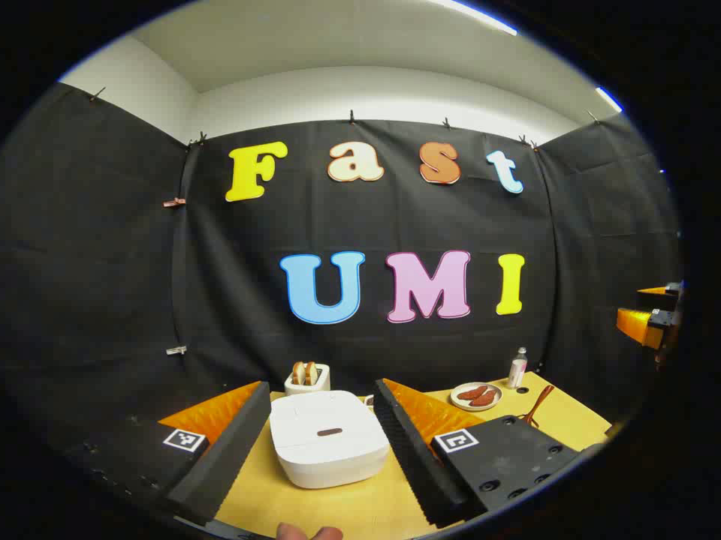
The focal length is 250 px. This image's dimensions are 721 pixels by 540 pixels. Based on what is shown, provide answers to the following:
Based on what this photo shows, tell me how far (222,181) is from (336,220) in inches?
22.88

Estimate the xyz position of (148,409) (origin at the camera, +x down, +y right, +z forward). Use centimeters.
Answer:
(59.3, -73.5, 45.7)

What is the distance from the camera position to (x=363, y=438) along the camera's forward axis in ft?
1.178

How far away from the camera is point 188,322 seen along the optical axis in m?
0.804

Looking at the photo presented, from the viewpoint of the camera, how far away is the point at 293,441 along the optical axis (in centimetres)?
35.7

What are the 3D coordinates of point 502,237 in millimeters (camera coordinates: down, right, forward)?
(-172, 671, 976)

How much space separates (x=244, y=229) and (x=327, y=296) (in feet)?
1.544

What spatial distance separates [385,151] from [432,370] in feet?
3.640

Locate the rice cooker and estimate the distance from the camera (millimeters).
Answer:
[329, 448], 322 millimeters

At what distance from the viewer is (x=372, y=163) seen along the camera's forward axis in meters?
0.976

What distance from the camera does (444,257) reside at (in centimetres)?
94.6

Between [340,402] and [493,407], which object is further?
[493,407]

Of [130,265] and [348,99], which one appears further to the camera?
[348,99]

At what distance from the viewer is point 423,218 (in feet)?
3.126

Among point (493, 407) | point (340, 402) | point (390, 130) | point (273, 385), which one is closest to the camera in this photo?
point (340, 402)

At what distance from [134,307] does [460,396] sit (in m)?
1.270

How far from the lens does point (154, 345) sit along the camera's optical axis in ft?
2.012

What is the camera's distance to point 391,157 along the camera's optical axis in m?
0.980
